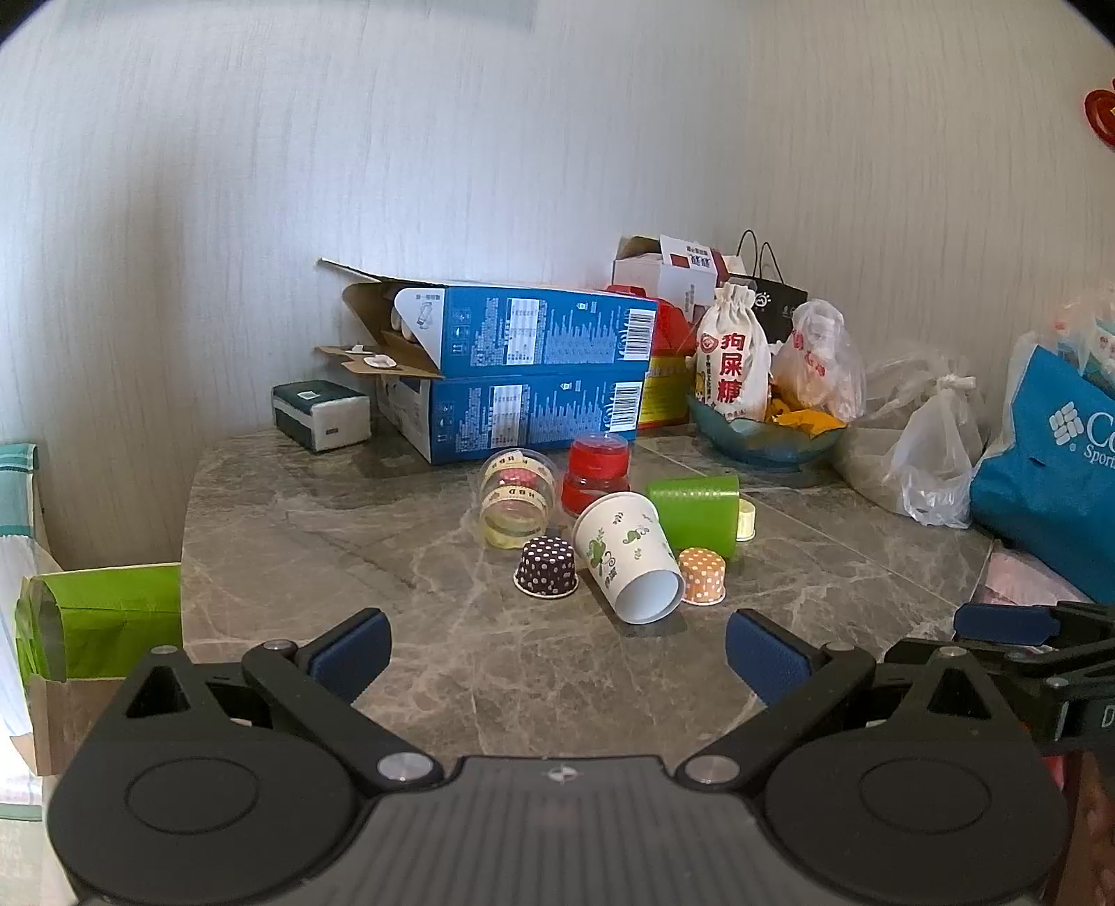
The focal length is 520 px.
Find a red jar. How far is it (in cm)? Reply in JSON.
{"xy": [598, 457], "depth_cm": 48.0}
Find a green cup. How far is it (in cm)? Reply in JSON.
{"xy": [698, 511], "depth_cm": 42.4}
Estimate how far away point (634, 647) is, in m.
0.335
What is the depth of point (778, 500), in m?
0.584
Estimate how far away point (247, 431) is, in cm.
65.2
